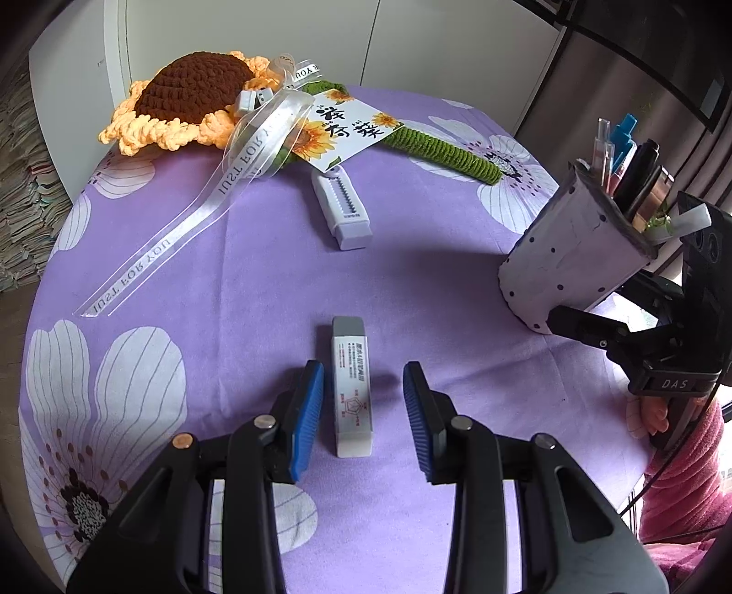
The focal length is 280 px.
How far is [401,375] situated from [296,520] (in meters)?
0.086

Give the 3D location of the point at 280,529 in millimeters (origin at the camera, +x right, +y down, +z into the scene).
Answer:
(-37, 98, 85)

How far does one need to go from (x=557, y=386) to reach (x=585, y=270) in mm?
79

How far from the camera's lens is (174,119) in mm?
161

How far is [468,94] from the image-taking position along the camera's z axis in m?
0.566

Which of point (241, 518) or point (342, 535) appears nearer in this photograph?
point (241, 518)

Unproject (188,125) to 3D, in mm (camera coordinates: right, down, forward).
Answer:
(-149, -145, 166)

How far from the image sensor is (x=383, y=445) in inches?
4.50

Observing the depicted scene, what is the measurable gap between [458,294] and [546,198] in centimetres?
22.6

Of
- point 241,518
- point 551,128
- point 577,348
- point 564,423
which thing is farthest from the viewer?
point 551,128

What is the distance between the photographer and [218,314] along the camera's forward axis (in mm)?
130

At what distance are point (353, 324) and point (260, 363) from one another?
4.8cm

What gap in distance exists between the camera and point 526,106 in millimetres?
609

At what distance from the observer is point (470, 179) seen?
247 mm

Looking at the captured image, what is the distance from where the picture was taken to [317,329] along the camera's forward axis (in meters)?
0.138

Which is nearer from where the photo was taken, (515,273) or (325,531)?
(325,531)

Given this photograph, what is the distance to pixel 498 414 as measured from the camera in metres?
0.131
